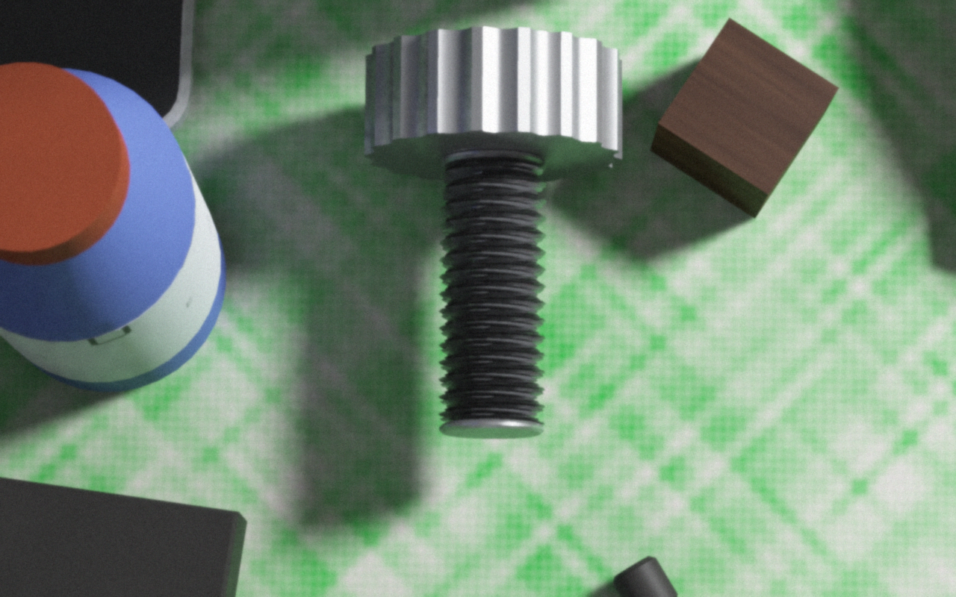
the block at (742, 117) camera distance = 543mm.
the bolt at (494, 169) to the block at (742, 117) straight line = 48mm.
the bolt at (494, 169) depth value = 535mm.
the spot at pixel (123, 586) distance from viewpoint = 530mm.
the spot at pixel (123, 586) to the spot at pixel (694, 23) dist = 156mm.
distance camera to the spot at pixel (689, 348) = 561mm.
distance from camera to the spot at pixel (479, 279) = 531mm.
